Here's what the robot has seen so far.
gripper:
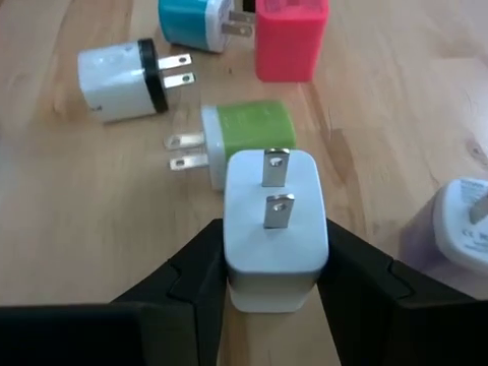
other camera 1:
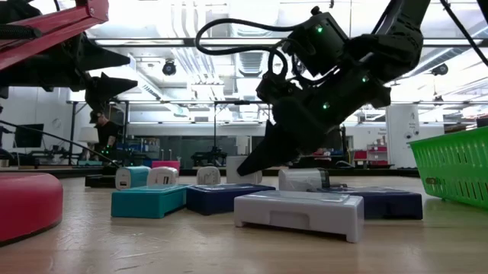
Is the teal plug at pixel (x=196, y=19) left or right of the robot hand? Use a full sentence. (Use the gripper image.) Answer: For alignment with the teal plug at pixel (x=196, y=19), the direction of travel is left.
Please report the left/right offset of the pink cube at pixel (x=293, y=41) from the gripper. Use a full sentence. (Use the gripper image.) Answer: Lining my fingers up with the pink cube at pixel (x=293, y=41) takes a sideways move of 12 mm right.
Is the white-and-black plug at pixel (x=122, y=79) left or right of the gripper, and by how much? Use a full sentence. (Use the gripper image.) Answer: Relative to the jaws, the side-to-side position of the white-and-black plug at pixel (x=122, y=79) is 65 mm left.
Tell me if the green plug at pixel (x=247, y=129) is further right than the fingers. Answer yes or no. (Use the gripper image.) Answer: no
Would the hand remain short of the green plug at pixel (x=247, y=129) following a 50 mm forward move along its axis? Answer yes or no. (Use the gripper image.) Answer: no
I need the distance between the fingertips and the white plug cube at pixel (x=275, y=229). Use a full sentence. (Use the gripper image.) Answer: From the end effector fingertips to the white plug cube at pixel (x=275, y=229) it is 23 mm.
